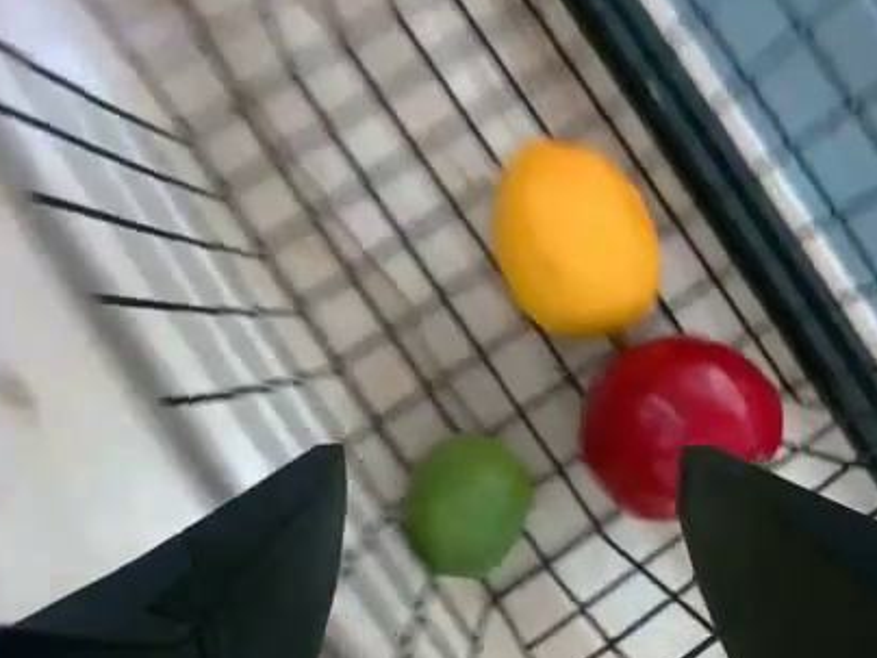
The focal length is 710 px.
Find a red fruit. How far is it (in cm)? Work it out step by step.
Location: (680, 420)
Opposite edges: (590, 466), (755, 367)
Apparent span = √((755 − 590)² + (466 − 367)²) = 192 px
True span ≈ 6.6 cm
Depth = focal length × true span ÷ apparent span = 710 × 6.6 ÷ 192 = 24.4 cm
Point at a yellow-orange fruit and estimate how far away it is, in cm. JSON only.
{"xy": [576, 235], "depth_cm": 24.1}
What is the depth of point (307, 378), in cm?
28.5
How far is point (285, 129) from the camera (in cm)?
29.0
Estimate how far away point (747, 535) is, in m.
0.090
